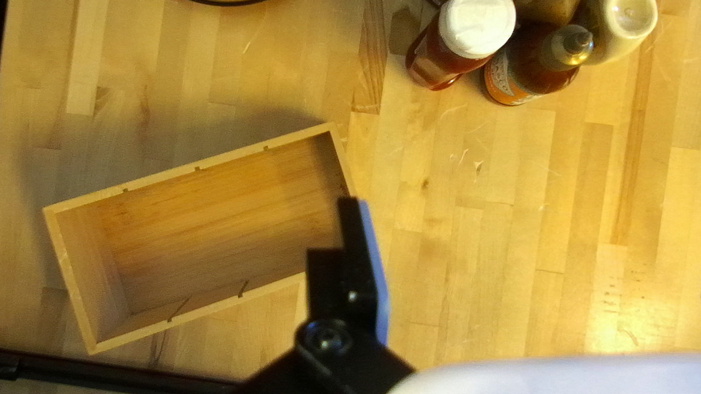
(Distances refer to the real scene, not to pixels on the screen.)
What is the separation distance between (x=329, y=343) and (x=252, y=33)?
0.544 m

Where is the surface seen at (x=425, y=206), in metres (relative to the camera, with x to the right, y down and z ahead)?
(0.072, 0.009, 0.625)

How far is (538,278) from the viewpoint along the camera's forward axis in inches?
25.01

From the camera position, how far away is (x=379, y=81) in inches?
24.33

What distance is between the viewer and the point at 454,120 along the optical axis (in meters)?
0.624

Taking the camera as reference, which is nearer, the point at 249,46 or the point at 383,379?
the point at 383,379

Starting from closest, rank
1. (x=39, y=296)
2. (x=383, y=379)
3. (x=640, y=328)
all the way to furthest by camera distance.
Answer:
(x=383, y=379) → (x=39, y=296) → (x=640, y=328)

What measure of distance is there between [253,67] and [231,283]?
8.36 inches

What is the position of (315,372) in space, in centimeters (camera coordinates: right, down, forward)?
(-0.6, 2.8, 10.1)

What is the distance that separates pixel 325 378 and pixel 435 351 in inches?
21.73

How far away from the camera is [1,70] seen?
0.591 metres

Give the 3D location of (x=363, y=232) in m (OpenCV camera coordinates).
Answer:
(0.002, 0.007, 0.129)

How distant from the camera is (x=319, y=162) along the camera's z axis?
607 millimetres

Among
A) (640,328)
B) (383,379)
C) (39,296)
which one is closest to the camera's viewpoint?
(383,379)

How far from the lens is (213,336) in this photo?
61.3cm

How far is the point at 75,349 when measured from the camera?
60.8cm

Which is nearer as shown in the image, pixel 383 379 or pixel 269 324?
pixel 383 379

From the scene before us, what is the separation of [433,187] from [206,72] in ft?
0.821

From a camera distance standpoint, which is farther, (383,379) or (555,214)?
(555,214)

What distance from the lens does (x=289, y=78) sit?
61.2cm

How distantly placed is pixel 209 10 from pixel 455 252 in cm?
33.9

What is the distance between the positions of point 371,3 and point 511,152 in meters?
0.199

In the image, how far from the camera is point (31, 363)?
1.929 ft
